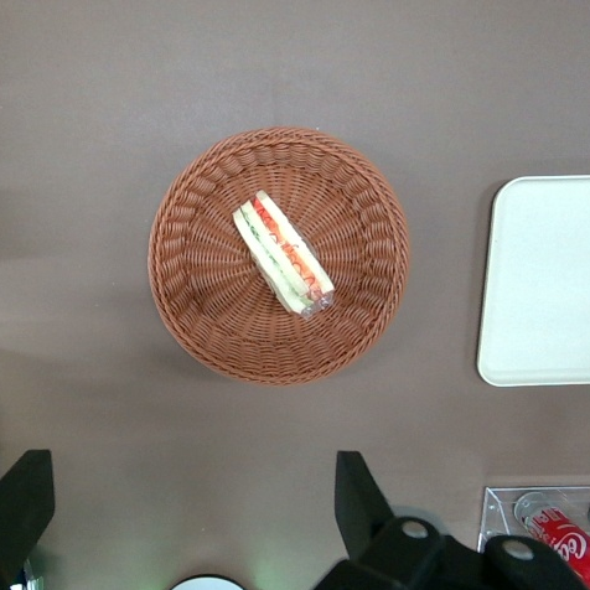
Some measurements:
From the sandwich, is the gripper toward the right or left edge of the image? Left
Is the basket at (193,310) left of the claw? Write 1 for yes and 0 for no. 1
